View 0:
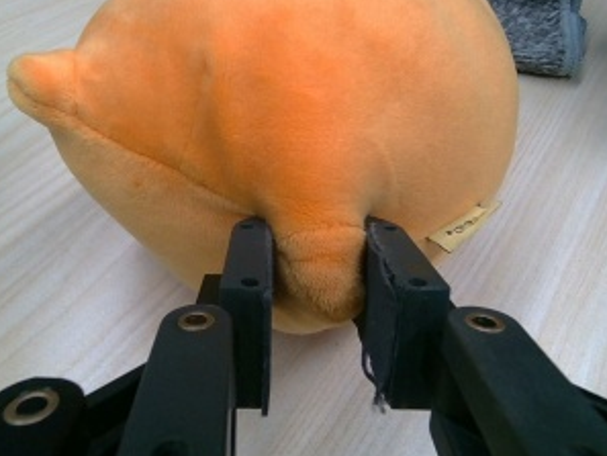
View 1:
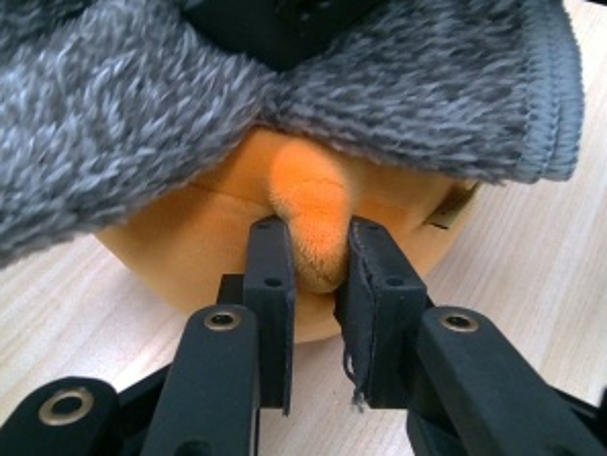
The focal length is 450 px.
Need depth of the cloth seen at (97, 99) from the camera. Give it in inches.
3.1 inches

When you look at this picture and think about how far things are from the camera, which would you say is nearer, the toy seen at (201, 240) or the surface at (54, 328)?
the toy seen at (201, 240)

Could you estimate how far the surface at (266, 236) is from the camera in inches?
3.6 inches

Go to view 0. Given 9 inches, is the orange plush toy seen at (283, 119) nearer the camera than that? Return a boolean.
true

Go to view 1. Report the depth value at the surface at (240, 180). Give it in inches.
3.7 inches

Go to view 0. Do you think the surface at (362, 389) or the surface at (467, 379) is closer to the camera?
the surface at (467, 379)

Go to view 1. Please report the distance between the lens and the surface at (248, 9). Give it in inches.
3.3 inches

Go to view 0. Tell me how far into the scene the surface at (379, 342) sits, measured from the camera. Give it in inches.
3.4 inches

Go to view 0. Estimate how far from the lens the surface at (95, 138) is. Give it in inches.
4.5 inches

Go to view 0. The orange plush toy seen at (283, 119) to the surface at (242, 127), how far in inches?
0.4 inches

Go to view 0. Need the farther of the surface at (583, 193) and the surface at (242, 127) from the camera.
the surface at (583, 193)

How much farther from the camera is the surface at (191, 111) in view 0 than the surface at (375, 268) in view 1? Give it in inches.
1.5 inches

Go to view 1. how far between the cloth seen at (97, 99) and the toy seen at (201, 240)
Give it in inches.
1.5 inches

